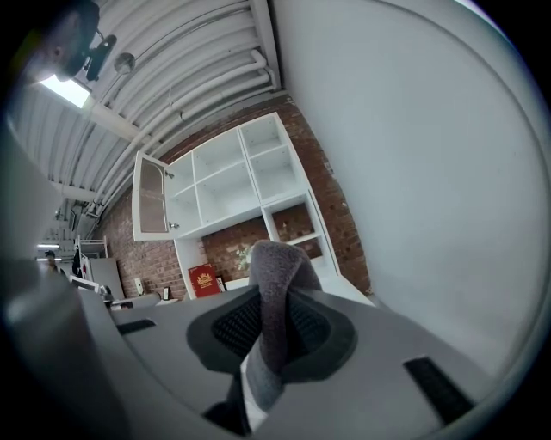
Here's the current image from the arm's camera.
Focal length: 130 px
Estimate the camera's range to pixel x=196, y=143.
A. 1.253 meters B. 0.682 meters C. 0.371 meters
A

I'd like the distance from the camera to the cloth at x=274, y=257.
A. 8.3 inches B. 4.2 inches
B

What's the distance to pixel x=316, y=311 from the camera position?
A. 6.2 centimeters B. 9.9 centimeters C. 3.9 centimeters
A

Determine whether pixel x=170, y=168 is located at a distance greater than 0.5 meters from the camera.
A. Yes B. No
A

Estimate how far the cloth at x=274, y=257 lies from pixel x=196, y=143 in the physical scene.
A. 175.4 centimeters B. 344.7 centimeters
A

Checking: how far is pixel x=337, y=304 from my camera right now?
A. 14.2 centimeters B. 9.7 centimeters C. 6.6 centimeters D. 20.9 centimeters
C

